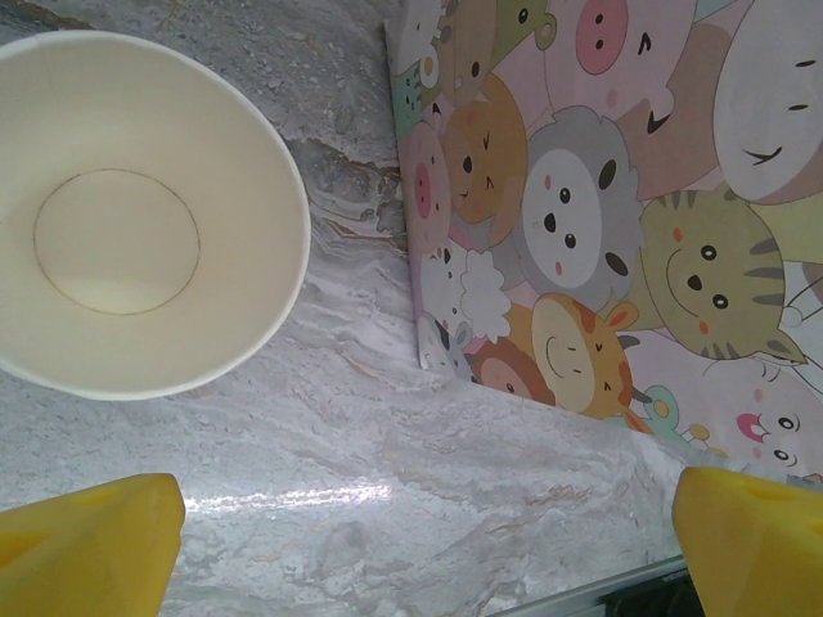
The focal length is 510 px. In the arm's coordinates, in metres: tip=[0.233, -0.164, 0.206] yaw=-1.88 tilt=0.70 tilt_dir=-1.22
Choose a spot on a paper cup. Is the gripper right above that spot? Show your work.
Paper cup: pixel (156, 228)
Going straight down, the gripper lands at: (215, 367)
Error right in the picture ~ -0.027 m
Error up in the picture ~ 0.066 m
Picture right, in the arm's axes = (cos(yaw), sin(yaw)) = (cos(-1.88), sin(-1.88)) = (-0.304, -0.953)
Picture up, in the arm's axes = (-sin(yaw), cos(yaw)) = (0.953, -0.304)
Move = error right * picture right + error up * picture up = -0.027 * (-0.304, -0.953) + 0.066 * (0.953, -0.304) = (0.071, 0.006) m
Target = tip + move = (0.233, -0.164) + (0.071, 0.006) = (0.304, -0.158) m
Length of the move = sqrt(0.071**2 + 0.006**2) = 0.071 m
Lined up (within 0.02 m)? 0.071 >= 0.02, so no
